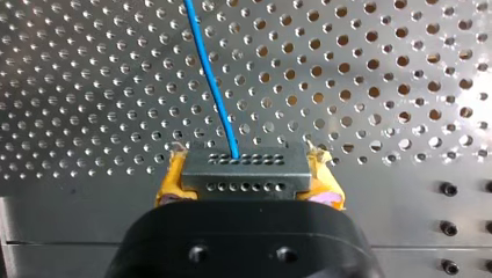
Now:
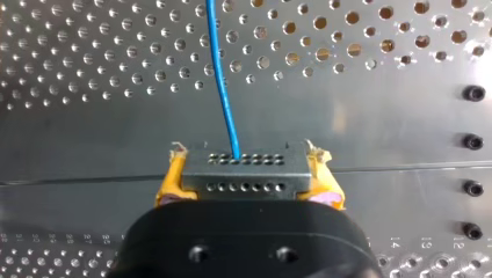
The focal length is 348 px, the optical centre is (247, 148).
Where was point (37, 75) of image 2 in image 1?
[46, 151]
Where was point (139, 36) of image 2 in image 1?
[143, 124]
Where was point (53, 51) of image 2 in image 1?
[63, 131]
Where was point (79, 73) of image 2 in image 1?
[86, 151]
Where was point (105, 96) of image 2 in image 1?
[109, 172]
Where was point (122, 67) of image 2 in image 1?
[126, 149]
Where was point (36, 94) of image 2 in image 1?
[43, 167]
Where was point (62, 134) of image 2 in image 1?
[65, 204]
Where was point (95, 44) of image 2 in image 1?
[103, 128]
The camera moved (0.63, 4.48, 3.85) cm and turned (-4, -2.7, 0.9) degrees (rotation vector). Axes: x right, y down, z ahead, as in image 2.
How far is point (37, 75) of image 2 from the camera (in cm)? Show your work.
Match in image 1: (46, 151)
Lens distortion: small
With the camera's turn undone = (46, 151) rotated by (4, 2.7, -0.9) degrees = (67, 130)
Parallax in y = 130 - 75 = 55 px
Pixels from centre = 130 - 148 = -18 px
Depth = (focal length * move down - pixels from centre * move ahead) / parallax = (348 * 4.48 - (-18) * 3.85) / 55 = (1559.04 - (-69.3)) / 55 = 1628.34 / 55 = 29.6 cm
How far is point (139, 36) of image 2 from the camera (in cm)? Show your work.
Match in image 1: (143, 124)
Lens distortion: small
With the camera's turn undone = (143, 124) rotated by (4, 2.7, -0.9) degrees = (159, 101)
Parallax in y = 101 - 36 = 65 px
Pixels from centre = 101 - 148 = -47 px
Depth = (focal length * move down - pixels from centre * move ahead) / parallax = (348 * 4.48 - (-47) * 3.85) / 65 = (1559.04 - (-180.95)) / 65 = 1739.99 / 65 = 26.8 cm
